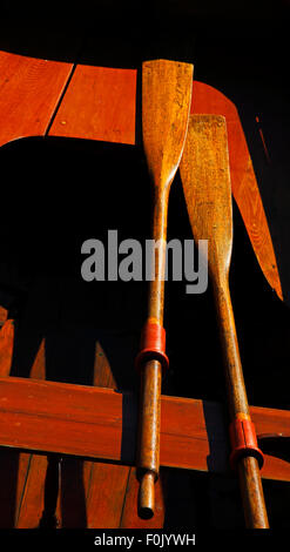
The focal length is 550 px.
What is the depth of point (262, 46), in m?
2.38
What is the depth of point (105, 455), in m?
1.25
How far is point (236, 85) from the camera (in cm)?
225.1
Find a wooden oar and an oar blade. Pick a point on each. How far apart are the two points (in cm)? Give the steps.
Wooden oar: pixel (161, 173), depth ~ 172.6 cm
Oar blade: pixel (209, 187), depth ~ 179.5 cm
Offset across the image ~ 16.1 cm
Depth offset = 179.5 - 172.6 = 6.9 cm
Distance = sqrt(offset across the image**2 + depth offset**2) = sqrt(16.1**2 + 6.9**2) = 17.5 cm
